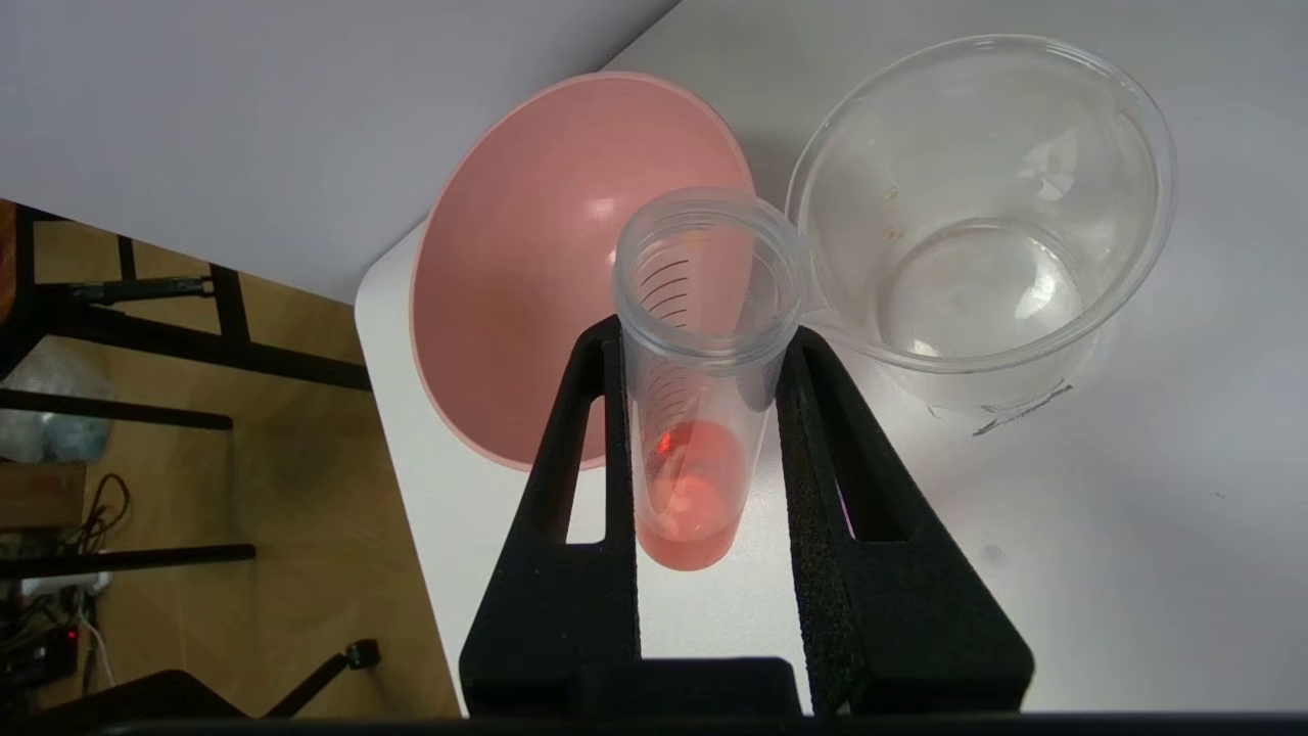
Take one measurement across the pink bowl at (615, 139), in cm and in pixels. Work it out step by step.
Actual size: about 14.7 cm
Edge pixels: (430, 395), (678, 87)
Size in the image = sqrt((678 - 430)^2 + (395 - 87)^2) = 395 px
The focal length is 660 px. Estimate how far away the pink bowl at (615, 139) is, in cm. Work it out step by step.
Depth = focal length * actual size / size in the image = 660 * 14.7 / 395 = 24.6 cm
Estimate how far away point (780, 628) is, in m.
0.254
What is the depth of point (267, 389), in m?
1.669
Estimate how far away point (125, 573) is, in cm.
184.4
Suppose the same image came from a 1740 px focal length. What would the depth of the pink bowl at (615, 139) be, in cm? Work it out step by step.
Depth = focal length * actual size / size in the image = 1740 * 14.7 / 395 = 64.8 cm
